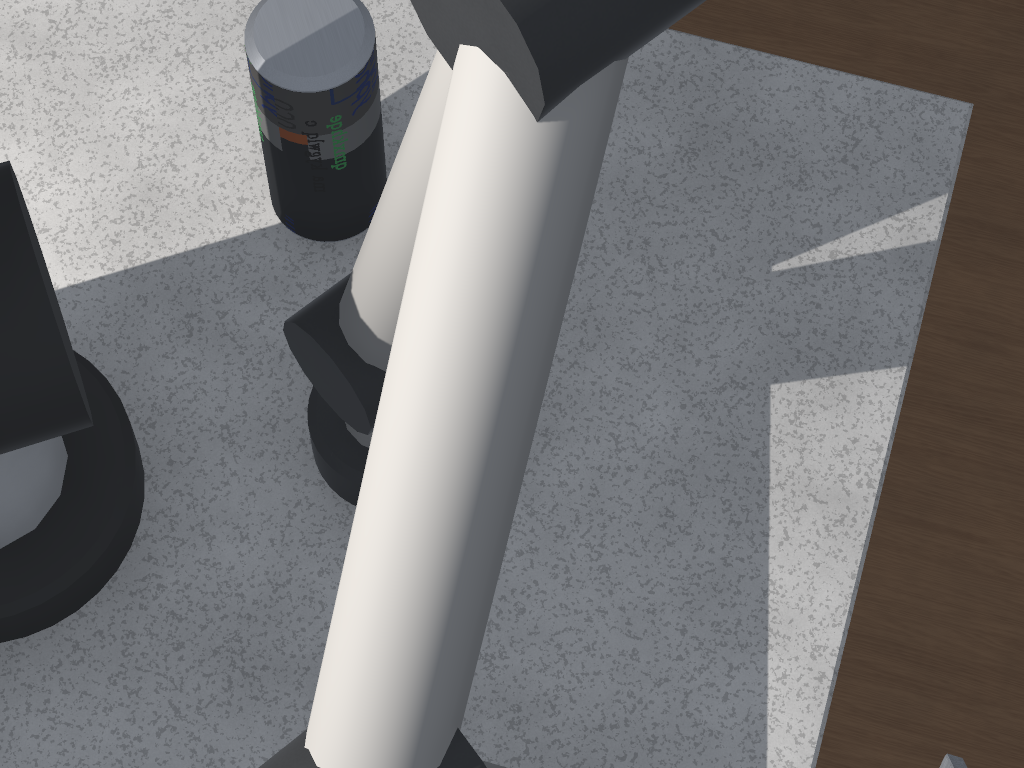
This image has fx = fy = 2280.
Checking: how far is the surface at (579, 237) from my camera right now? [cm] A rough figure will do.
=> 58
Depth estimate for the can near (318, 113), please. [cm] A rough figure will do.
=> 93
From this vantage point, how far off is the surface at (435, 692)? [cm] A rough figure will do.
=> 61
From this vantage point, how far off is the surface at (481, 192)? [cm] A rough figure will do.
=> 56
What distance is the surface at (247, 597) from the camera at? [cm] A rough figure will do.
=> 96
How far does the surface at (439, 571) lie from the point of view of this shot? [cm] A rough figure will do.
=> 60
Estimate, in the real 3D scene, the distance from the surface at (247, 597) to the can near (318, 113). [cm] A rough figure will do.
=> 20
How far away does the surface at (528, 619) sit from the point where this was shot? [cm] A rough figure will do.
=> 96
